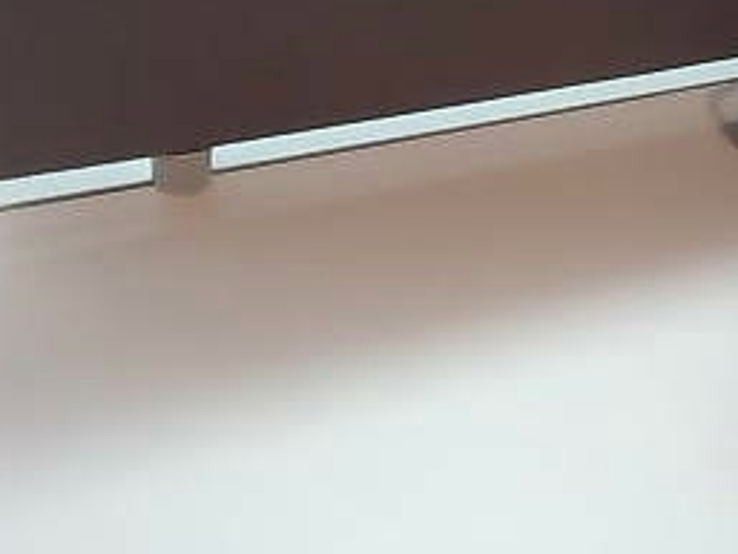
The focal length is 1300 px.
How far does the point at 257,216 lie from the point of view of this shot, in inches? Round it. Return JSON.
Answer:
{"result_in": 22}
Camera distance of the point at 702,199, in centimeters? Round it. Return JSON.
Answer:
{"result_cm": 58}
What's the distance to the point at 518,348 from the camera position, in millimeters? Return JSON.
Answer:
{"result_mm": 500}
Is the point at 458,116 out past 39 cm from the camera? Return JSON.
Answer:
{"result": true}
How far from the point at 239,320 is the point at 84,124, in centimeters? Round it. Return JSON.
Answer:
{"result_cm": 10}
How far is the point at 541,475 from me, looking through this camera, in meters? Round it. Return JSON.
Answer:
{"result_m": 0.45}
